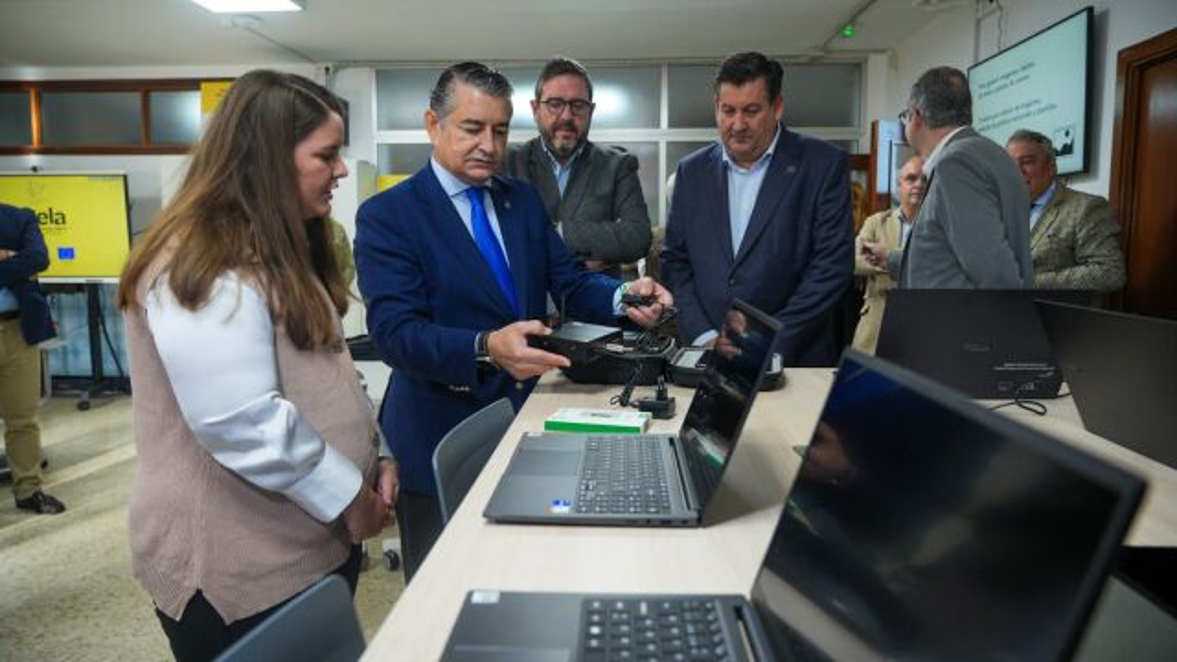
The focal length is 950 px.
The z-distance from the camera to the man in dark suit at <466, 287> is 1.8 meters.
The laptop keyboard at <624, 477> lies at roughly 1.4 meters from the camera.
The z-distance from the camera to the black electronic device at <1119, 374> is 1.4 meters.
